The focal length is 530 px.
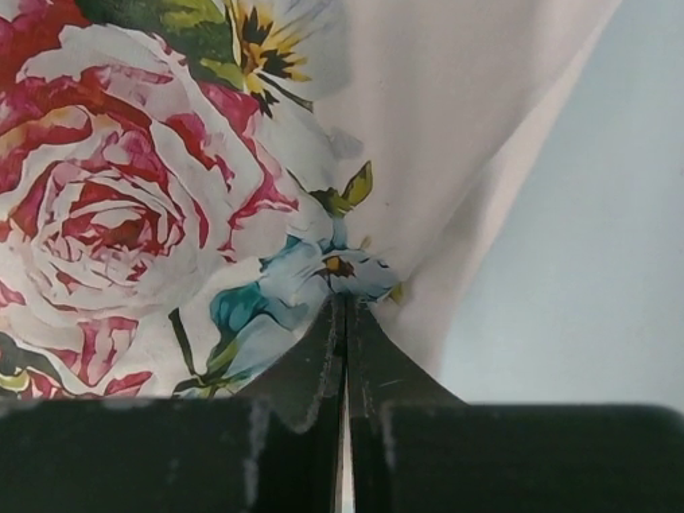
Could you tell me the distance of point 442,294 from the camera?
0.152 meters

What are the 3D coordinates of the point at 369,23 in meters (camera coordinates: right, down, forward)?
(0.006, -0.050, 0.111)

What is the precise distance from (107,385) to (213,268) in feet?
0.133

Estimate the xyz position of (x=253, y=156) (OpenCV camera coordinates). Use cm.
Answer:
(-1.9, -2.2, 11.5)

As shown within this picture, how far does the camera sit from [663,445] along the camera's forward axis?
3.2cm

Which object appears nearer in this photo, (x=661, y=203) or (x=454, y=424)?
(x=454, y=424)

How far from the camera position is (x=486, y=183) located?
135mm

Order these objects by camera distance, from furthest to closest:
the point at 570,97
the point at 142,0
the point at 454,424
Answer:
the point at 570,97 > the point at 142,0 > the point at 454,424

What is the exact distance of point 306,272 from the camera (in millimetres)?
130

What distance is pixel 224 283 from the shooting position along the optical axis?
128mm

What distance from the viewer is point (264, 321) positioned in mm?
133

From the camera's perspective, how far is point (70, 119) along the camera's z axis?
10.8cm

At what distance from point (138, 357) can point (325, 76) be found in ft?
0.264

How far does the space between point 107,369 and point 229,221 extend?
0.159 feet

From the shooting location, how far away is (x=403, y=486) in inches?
1.24

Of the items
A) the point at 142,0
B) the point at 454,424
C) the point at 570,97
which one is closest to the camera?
the point at 454,424

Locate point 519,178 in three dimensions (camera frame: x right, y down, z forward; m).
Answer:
(0.046, -0.020, 0.136)

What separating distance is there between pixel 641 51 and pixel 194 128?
102 mm

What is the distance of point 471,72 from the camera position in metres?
0.118

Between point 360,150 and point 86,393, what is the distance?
9.0cm

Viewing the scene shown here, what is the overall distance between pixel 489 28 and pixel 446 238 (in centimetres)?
5.3

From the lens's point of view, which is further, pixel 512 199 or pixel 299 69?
pixel 512 199

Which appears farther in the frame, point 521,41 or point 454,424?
point 521,41
